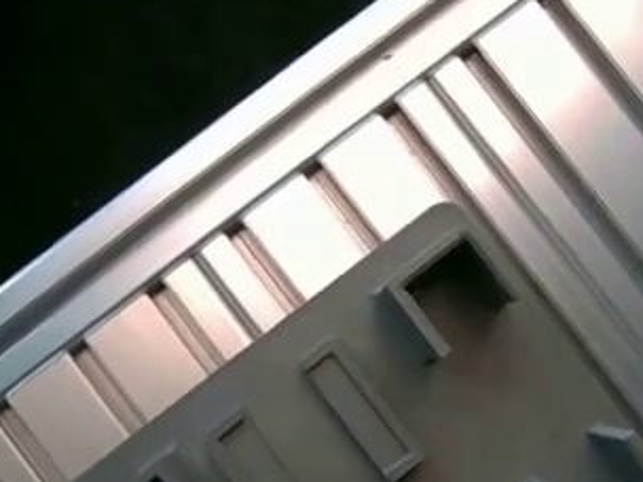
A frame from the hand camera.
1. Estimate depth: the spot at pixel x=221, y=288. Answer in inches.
~13.3 in
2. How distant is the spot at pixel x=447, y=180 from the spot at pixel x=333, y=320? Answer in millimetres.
~74 mm
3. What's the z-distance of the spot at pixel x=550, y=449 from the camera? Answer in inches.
~12.6 in
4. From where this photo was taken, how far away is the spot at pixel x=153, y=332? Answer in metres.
~0.335 m
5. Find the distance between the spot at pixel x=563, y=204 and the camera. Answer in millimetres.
~342 mm
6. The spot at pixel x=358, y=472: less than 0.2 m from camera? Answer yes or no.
No
